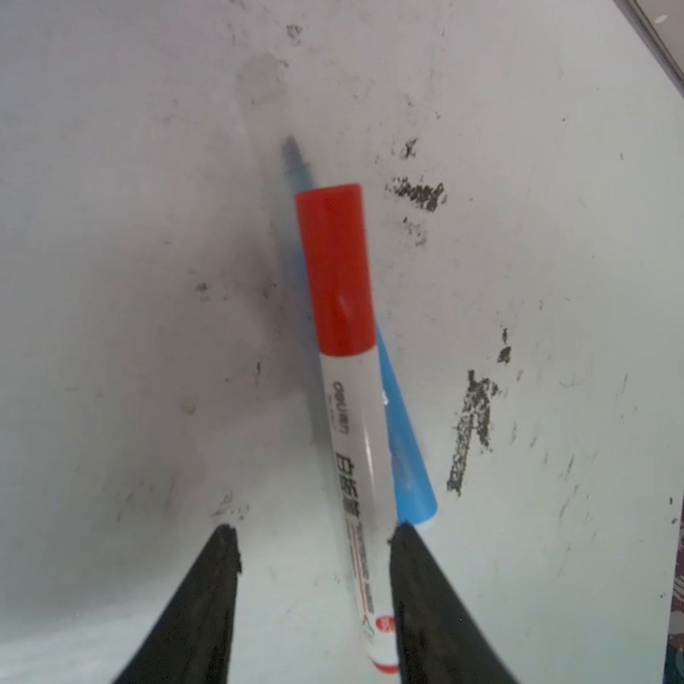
How far in front of the end effector tip, along its axis, is the white red-capped pen located at (351, 430)?
Answer: 2.5 cm
How far in front of the end effector tip, along its axis, is the blue pen located at (405, 450)?
Answer: 3.8 cm
Operator question: how far should I jog the arm left/right and up/down to center on the white red-capped pen located at (351, 430)?
Answer: right: 1.1 cm / up: 0.9 cm
Looking at the image, is the blue pen located at (405, 450) situated on the gripper's left or right?
Answer: right
